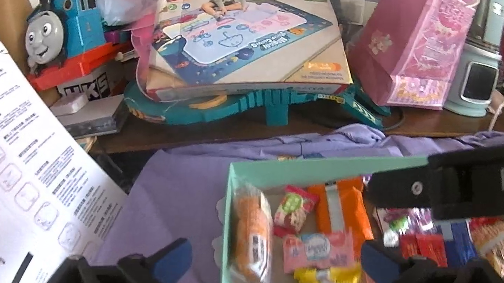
1. Reading the image from right to left, which do you come to first, the pink packet at 319,247 or the mint blender at 477,30?
The mint blender
2. Were both items moved onto the same ray from the camera without changing their distances, which would be the occluder, the mint blender at 477,30 or the pink packet at 319,247?
The pink packet
3. Poking the pink gift bag at 416,42 so it moves toward the image's vertical centre line: left or right side?
Right
4. The toy train at 63,30 would vanish from the frame earliest under a pan in which direction, right or left?
Right
